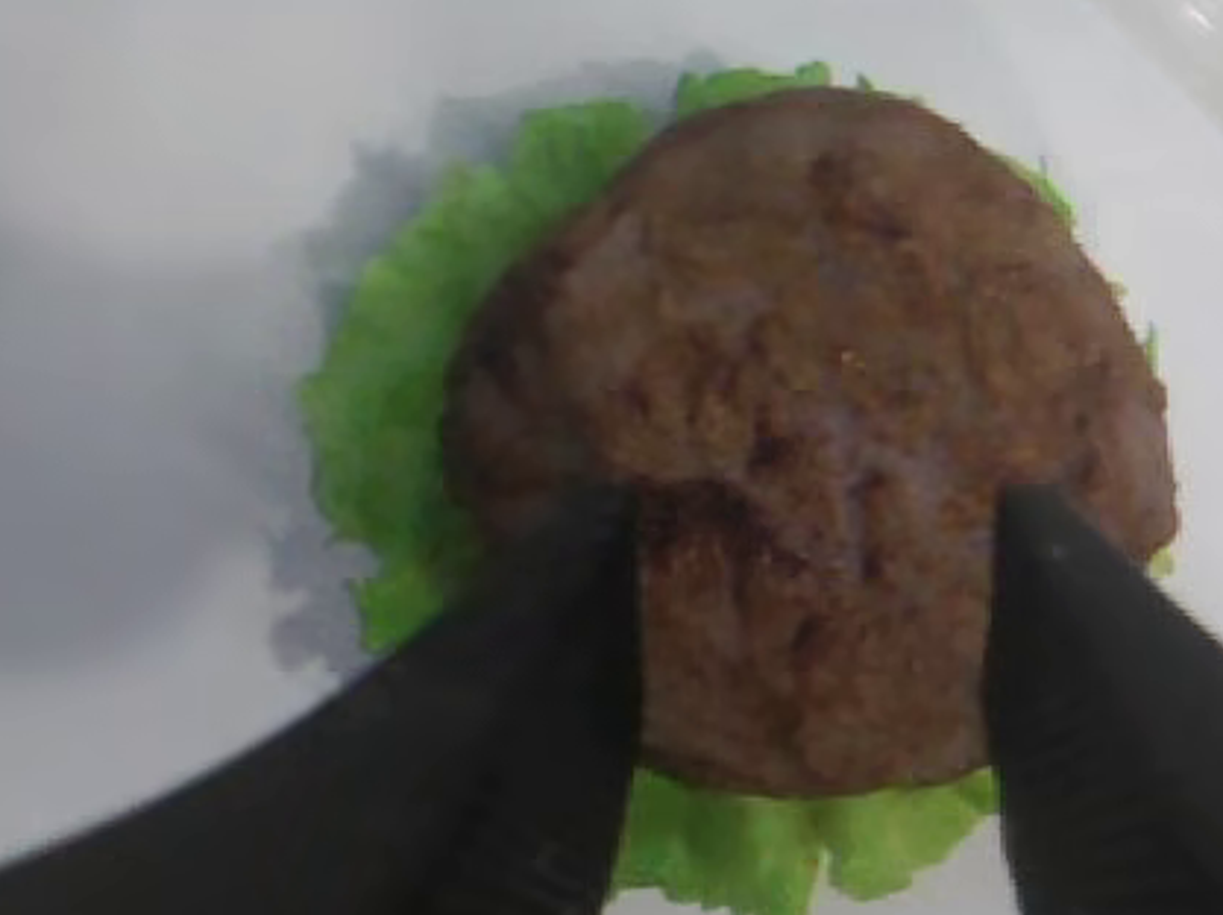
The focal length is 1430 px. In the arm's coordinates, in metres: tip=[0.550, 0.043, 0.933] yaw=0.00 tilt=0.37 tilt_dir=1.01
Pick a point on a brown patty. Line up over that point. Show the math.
Brown patty: pixel (822, 329)
Spot straight below the gripper: (729, 474)
Offset right in the image ≈ 0.012 m
Offset up in the image ≈ 0.018 m
Image right, in the arm's axes = (cos(yaw), sin(yaw)) = (cos(0.00), sin(0.00)) = (1.000, 0.000)
Image up, in the arm's axes = (-sin(yaw), cos(yaw)) = (0.000, 1.000)
Move = offset right × image right + offset up × image up = 0.012 × (1.000, 0.000) + 0.018 × (0.000, 1.000) = (0.012, 0.018) m
Target = tip + move = (0.550, 0.043) + (0.012, 0.018) = (0.562, 0.061) m
Length of the move = √(0.012² + 0.018²) = 0.022 m
Lined up before the move (within 0.02 m)? 0.022 ≥ 0.02, so no
